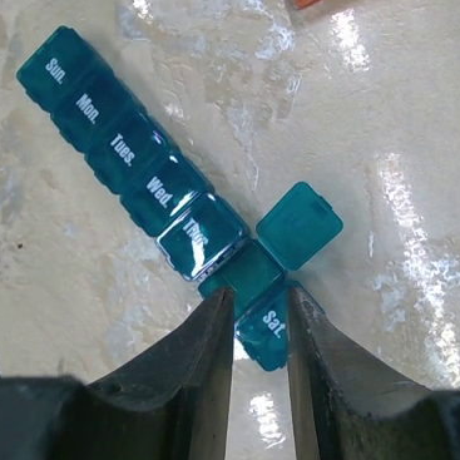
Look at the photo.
Relative to the jaws, the side-to-side position of the long teal plastic pill-organiser strip is 27 millimetres left.
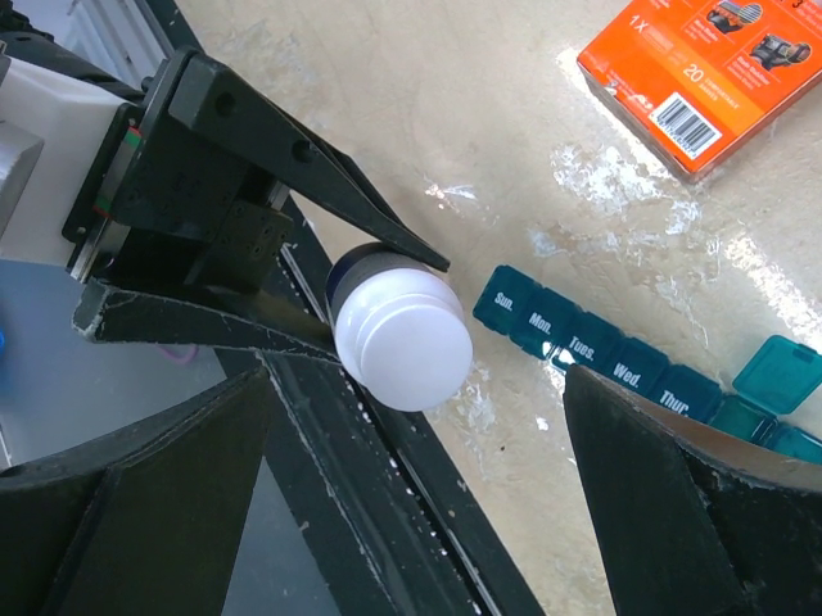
Relative to the jaws, the side-to-side position of the long teal plastic pill-organiser strip is 59 millimetres right.
